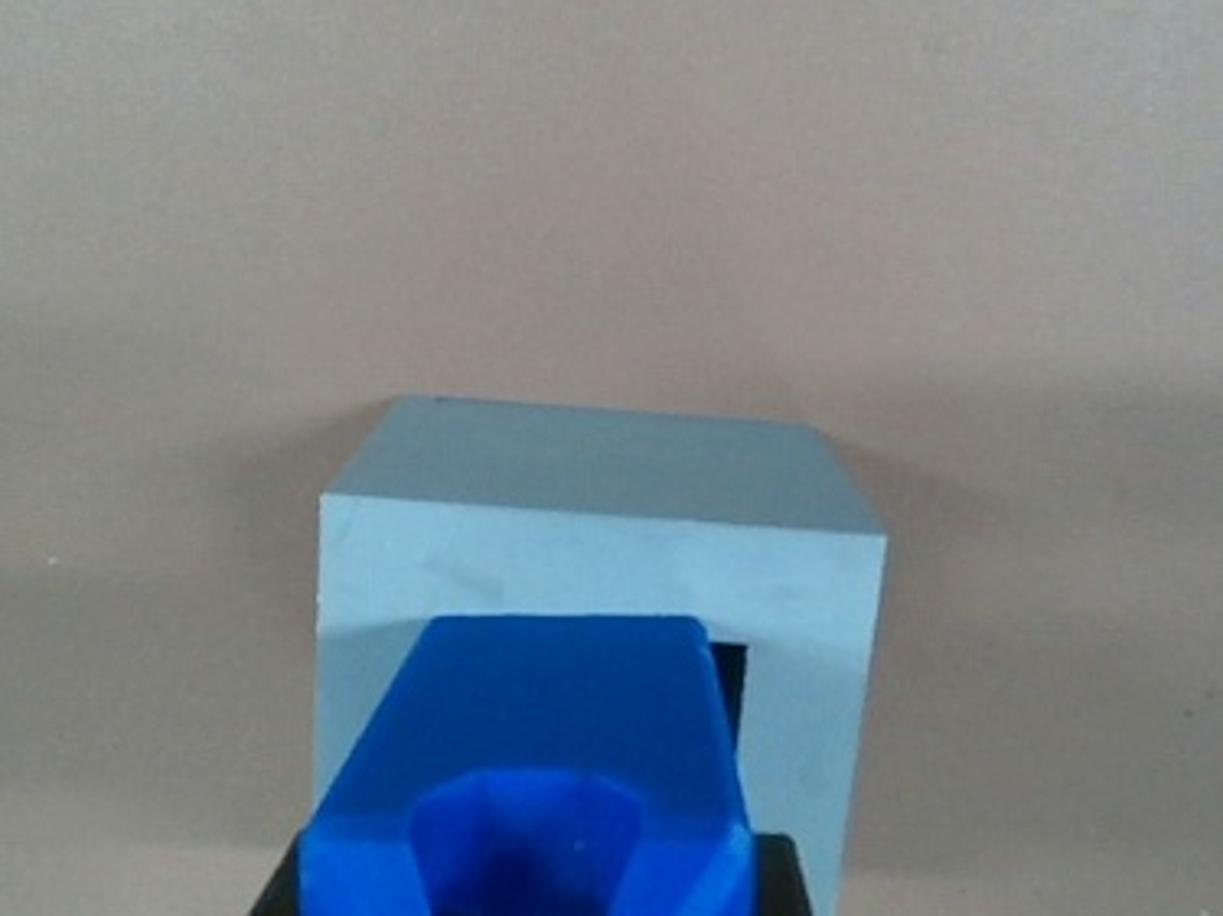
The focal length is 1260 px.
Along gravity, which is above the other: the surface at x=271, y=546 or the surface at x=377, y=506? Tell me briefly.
Of the surface at x=271, y=546 and the surface at x=377, y=506, the surface at x=377, y=506 is higher.

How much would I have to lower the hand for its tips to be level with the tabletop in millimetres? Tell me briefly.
The tool tip's height over the tabletop is 131 mm.

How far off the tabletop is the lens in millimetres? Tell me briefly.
The lens's height over the tabletop is 270 mm.

